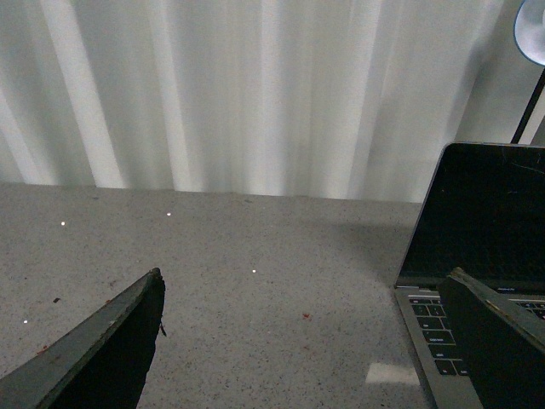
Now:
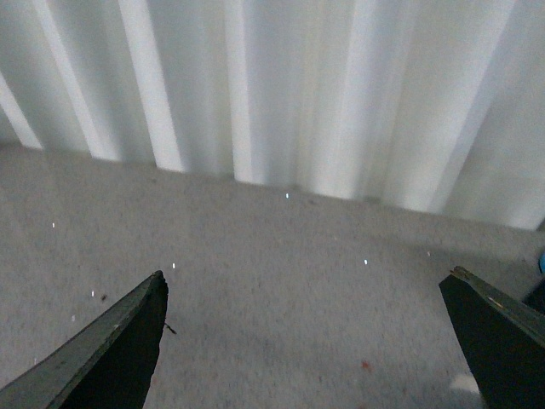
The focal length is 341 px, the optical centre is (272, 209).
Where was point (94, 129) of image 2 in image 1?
[28, 154]
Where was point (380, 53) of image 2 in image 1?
[288, 66]
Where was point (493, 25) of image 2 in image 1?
[367, 40]
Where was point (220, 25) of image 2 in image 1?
[149, 49]
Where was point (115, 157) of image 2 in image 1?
[52, 181]
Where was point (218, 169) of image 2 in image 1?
[157, 182]
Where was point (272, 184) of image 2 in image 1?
[210, 190]
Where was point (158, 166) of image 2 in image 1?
[98, 184]
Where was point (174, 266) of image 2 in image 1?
[125, 265]
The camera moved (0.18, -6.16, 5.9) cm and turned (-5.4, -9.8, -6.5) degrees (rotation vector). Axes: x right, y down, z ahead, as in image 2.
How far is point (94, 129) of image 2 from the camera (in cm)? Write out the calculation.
In image 1: (28, 154)
Lens distortion: small
With the camera's turn undone = (28, 154) rotated by (5.4, 9.8, 6.5) degrees = (112, 105)
Parallax in y = 105 − 129 = -24 px
Pixels from centre = 105 − 209 = -104 px
Depth = (focal length × move down − pixels from centre × move ahead) ÷ parallax = (341 × (-6.16) − (-104) × 5.9) ÷ (-24) = (-2100.56 − (-613.6)) ÷ (-24) = -1486.96 ÷ (-24) = 62.0 cm
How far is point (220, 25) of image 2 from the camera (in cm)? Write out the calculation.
In image 1: (149, 49)
Lens distortion: small
With the camera's turn undone = (149, 49) rotated by (5.4, 9.8, 6.5) degrees = (228, 6)
Parallax in y = 6 − 25 = -19 px
Pixels from centre = 6 − 209 = -203 px
Depth = (focal length × move down − pixels from centre × move ahead) ÷ parallax = (341 × (-6.16) − (-203) × 5.9) ÷ (-19) = (-2100.56 − (-1197.7)) ÷ (-19) = -902.86 ÷ (-19) = 47.5 cm
